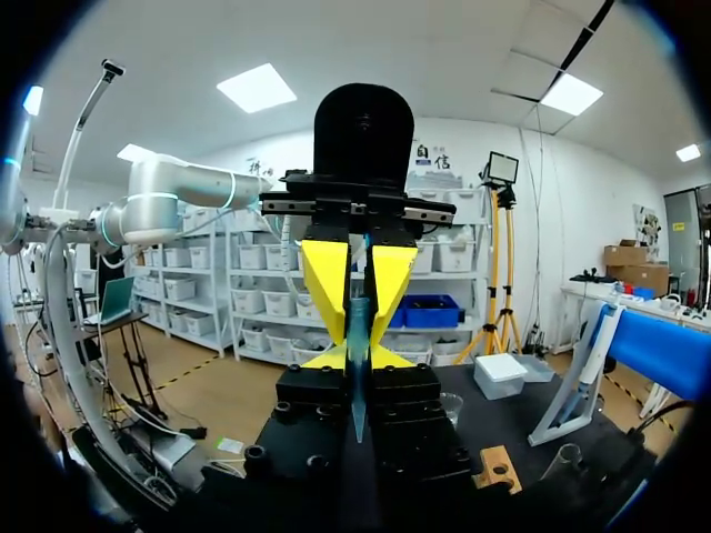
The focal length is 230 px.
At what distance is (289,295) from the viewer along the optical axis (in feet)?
6.349

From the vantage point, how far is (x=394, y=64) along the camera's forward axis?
1427 millimetres

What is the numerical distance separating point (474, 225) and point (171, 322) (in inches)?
150.72

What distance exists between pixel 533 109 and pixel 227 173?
111.00 inches

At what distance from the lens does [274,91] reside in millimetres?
1666

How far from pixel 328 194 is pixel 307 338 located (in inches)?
83.50

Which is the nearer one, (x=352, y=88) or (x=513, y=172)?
(x=352, y=88)

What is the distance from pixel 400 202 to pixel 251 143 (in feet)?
10.680

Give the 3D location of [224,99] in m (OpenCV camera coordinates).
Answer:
(-1.359, -1.604, 1.653)

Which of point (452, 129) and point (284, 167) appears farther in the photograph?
point (284, 167)

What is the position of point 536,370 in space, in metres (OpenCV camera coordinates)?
(0.487, 0.309, 0.457)

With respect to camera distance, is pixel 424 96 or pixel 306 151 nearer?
pixel 424 96

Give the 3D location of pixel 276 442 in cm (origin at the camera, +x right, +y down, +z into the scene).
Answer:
(-3.0, 6.6, 6.1)

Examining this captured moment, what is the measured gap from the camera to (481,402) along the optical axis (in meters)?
0.419

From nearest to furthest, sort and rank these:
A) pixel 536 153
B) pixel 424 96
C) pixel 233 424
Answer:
pixel 233 424, pixel 424 96, pixel 536 153

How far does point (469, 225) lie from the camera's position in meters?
1.530

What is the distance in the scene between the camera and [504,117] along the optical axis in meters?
1.914

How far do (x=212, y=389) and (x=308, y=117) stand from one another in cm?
289.8

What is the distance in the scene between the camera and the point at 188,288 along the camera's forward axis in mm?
2462

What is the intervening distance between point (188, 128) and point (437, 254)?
3.151 meters

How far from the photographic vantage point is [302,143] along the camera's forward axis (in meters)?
2.484

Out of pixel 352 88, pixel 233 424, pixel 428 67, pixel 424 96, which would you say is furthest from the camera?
pixel 424 96

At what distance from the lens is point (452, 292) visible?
2209mm
